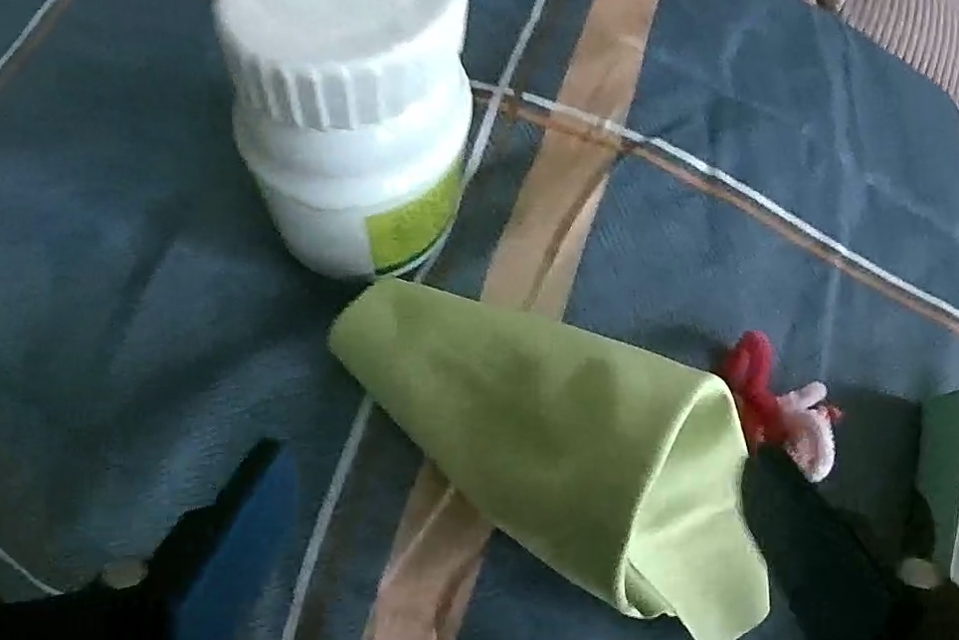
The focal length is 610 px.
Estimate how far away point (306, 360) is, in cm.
16.7
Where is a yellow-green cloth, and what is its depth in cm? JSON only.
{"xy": [604, 453], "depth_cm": 13.1}
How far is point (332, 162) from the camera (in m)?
0.120
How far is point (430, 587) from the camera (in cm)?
15.1
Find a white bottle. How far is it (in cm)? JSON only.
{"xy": [344, 13], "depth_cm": 10.0}
